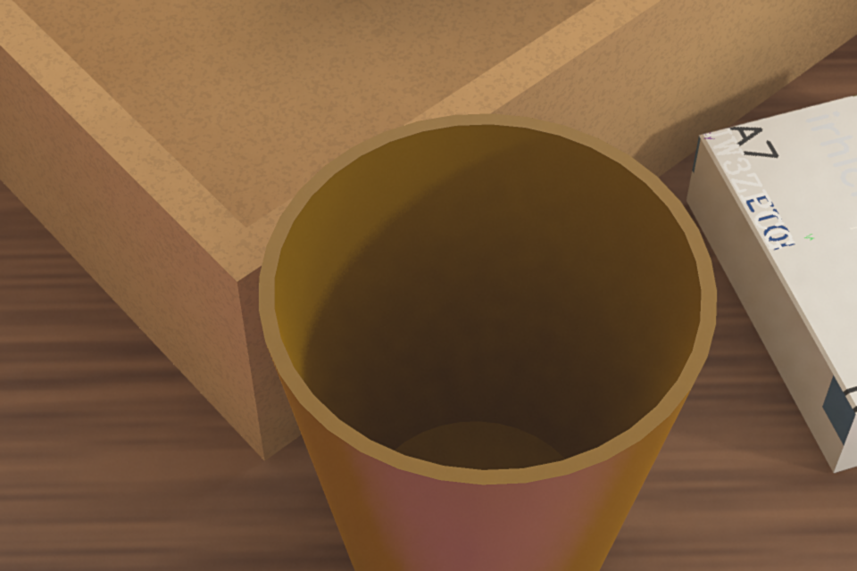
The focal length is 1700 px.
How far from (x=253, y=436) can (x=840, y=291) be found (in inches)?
5.82

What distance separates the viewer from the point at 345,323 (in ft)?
1.226

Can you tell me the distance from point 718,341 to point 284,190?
0.125m

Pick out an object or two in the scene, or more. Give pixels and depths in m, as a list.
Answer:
- cup (485, 340): 0.401 m

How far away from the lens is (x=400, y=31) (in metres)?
0.504

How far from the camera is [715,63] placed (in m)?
0.453

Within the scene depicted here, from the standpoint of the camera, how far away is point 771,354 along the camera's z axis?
0.437 meters

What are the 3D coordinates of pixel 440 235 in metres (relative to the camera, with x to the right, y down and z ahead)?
(0.003, -0.011, 0.375)

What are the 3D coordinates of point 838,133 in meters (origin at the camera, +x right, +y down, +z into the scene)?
(0.108, -0.040, 0.446)

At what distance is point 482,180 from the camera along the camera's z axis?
36.4cm

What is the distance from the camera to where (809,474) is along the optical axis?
419 mm

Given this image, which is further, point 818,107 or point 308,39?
point 308,39

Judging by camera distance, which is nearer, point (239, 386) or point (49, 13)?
point (239, 386)

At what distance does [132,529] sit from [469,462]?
3.26 inches

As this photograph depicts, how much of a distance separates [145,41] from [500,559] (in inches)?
9.00

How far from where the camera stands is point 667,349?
1.147 feet

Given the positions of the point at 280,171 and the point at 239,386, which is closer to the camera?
the point at 239,386

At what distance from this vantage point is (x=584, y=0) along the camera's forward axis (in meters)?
0.511
